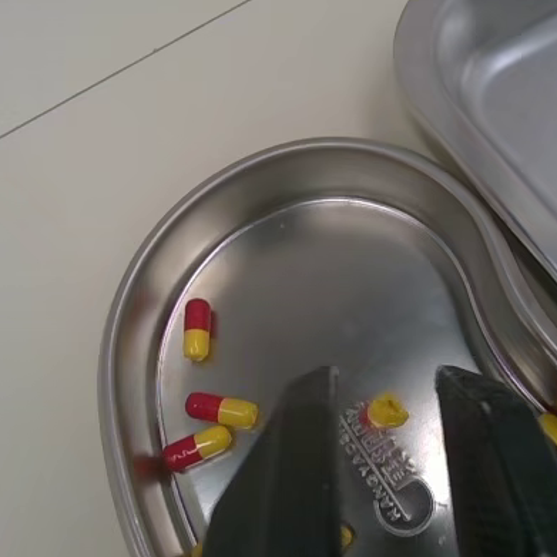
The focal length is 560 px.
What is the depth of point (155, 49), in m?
0.211
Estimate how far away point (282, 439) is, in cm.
7.0
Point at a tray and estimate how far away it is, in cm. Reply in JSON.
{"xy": [344, 254], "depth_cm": 17.0}
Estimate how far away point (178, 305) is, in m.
0.169
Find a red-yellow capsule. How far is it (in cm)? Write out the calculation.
Position in the image: (204, 445)
Edges: (165, 462), (228, 432)
Size in the image = √((228 − 165)² + (462 − 432)²) = 70 px
True size ≈ 1.8 cm
Depth = focal length × true size / size in the image = 560 × 1.8 / 70 = 14.4 cm
